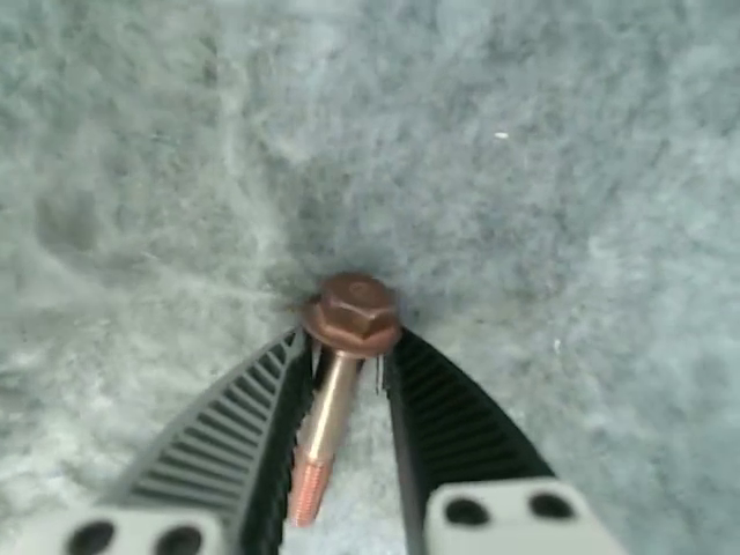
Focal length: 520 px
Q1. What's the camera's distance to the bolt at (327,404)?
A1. Relative to the camera, the bolt at (327,404) sits at a depth of 11.7 centimeters.

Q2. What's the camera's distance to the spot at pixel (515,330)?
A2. Relative to the camera, the spot at pixel (515,330) sits at a depth of 11.8 centimeters.

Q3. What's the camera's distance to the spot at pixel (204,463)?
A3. Relative to the camera, the spot at pixel (204,463) sits at a depth of 8.7 centimeters.

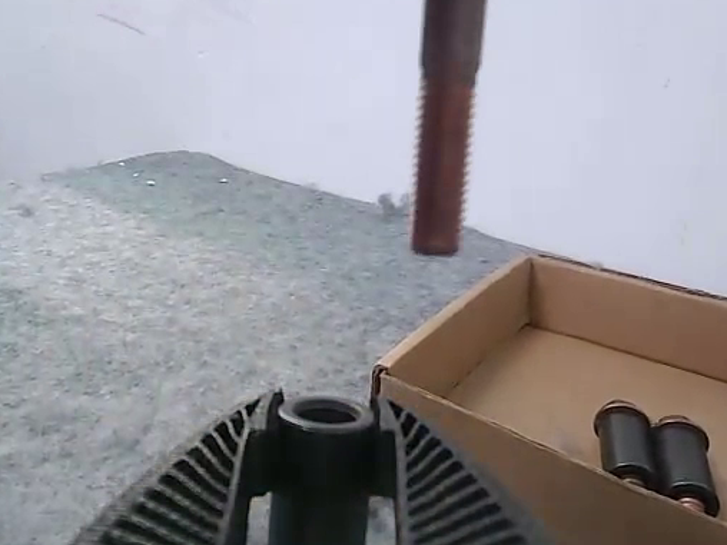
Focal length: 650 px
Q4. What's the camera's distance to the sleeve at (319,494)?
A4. Relative to the camera, the sleeve at (319,494) sits at a depth of 12.1 centimeters.

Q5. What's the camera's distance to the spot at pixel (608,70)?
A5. Relative to the camera, the spot at pixel (608,70) sits at a depth of 43.6 centimeters.

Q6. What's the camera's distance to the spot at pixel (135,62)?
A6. Relative to the camera, the spot at pixel (135,62) sits at a depth of 74.8 centimeters.

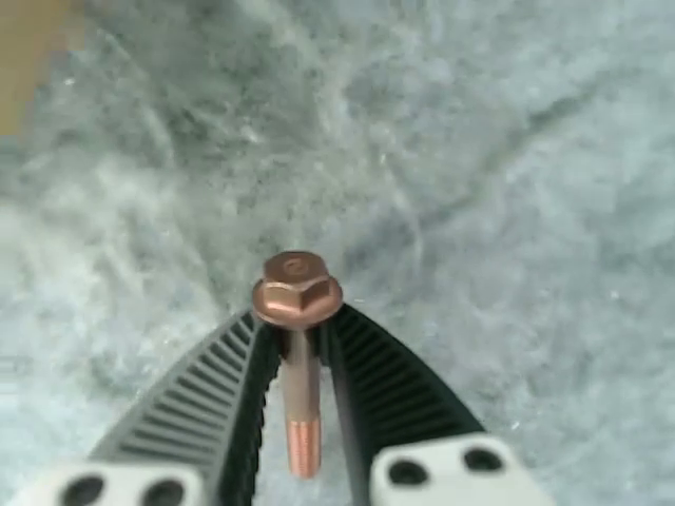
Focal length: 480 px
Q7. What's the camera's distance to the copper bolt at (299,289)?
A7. Relative to the camera, the copper bolt at (299,289) sits at a depth of 10.5 centimeters.

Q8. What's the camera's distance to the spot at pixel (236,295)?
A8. Relative to the camera, the spot at pixel (236,295) sits at a depth of 13.7 centimeters.

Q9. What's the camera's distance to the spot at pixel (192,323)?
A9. Relative to the camera, the spot at pixel (192,323) sits at a depth of 14.2 centimeters.

